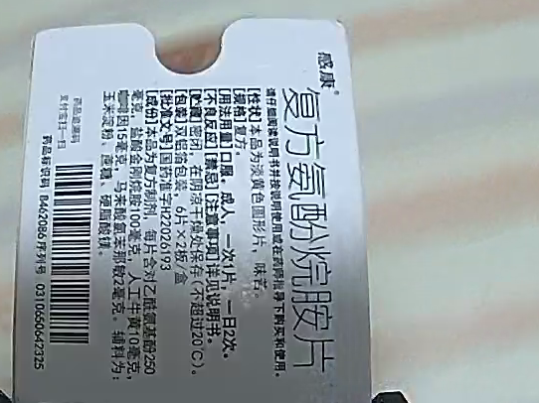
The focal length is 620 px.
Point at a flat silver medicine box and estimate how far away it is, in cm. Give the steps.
Position in the image: (193, 321)
Opposite edges: (11, 373), (369, 365)
Size in the image = sqrt((369 - 11)^2 + (373 - 365)^2) = 358 px
Real size ≈ 6.7 cm
Depth = focal length * real size / size in the image = 620 * 6.7 / 358 = 11.6 cm
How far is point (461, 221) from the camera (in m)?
0.156
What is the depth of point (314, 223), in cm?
11.5
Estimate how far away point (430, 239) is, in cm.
15.7
